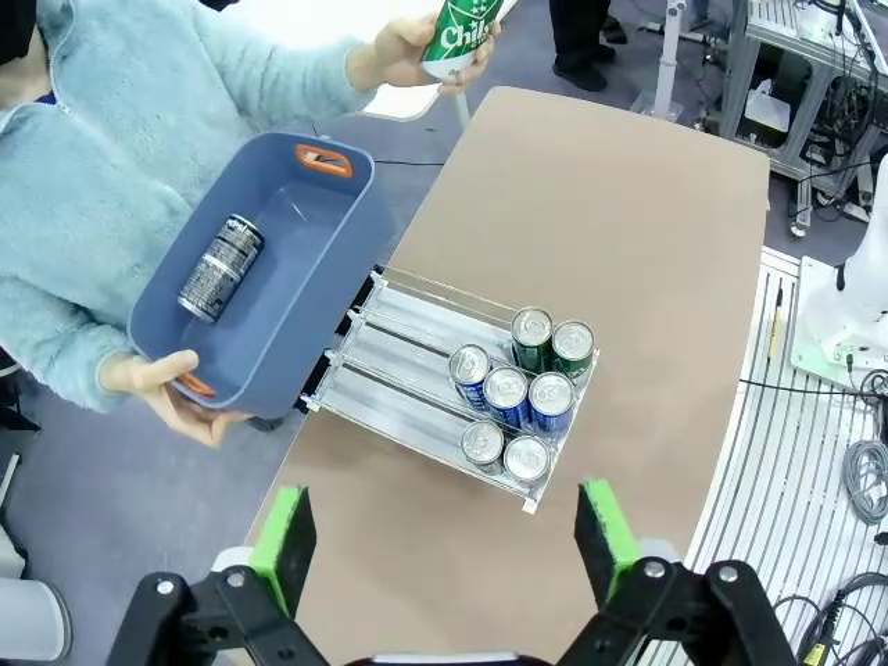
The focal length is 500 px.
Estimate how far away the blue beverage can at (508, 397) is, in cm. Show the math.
True size ≈ 4.6 cm
Edges: (486, 399), (526, 397)
Size in the image = √((526 − 486)² + (399 − 397)²) = 40 px
Depth = focal length × true size / size in the image = 500 × 4.6 / 40 = 57.5 cm
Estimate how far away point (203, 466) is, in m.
1.728
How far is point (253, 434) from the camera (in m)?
1.751
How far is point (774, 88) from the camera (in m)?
1.596
